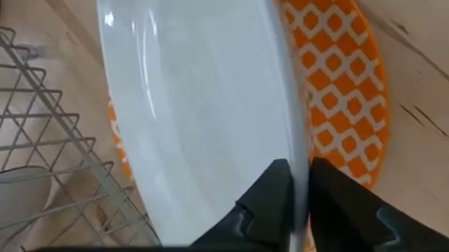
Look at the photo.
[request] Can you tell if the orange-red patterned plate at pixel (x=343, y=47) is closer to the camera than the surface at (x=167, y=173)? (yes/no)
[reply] yes
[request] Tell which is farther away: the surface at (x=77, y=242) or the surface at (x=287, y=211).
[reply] surface at (x=77, y=242)
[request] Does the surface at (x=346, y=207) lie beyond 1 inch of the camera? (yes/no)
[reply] yes
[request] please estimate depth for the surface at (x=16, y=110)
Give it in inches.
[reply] 15.9
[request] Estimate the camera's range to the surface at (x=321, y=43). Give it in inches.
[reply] 8.0
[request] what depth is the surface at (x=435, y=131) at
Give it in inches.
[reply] 7.3
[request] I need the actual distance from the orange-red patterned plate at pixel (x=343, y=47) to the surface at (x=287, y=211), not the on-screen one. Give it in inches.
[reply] 5.6
